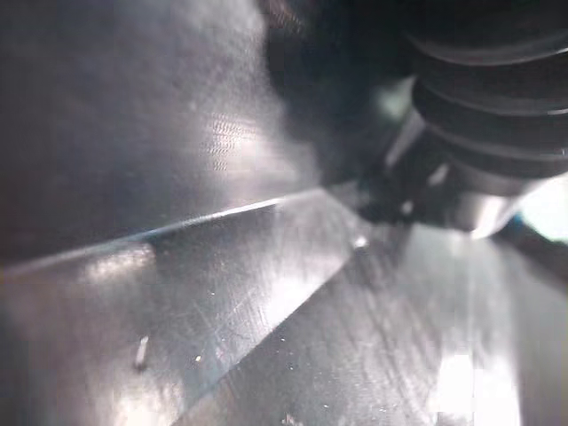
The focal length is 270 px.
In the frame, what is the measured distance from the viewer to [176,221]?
0.07 meters

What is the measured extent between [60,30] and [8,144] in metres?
0.02

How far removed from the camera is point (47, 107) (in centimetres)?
3.9

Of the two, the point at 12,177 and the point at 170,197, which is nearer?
the point at 12,177

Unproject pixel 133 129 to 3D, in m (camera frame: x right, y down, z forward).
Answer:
(-0.028, -0.016, 0.047)

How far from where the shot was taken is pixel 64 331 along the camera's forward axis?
0.153 ft

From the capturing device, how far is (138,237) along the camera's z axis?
0.06m

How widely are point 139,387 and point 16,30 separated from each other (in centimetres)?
5.4

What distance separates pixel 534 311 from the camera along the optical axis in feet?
0.31

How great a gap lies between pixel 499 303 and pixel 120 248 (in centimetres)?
11.8

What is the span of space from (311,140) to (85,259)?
61 millimetres

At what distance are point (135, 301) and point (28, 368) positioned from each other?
0.02 m

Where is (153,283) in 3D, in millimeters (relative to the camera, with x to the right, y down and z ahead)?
(-30, 14, 58)

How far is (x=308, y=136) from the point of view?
74 mm

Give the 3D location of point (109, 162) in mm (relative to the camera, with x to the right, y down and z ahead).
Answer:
(-33, -11, 49)

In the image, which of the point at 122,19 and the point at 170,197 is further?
the point at 170,197

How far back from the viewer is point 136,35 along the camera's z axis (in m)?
0.04

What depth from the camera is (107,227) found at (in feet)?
0.19

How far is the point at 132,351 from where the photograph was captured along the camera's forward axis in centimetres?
4.9
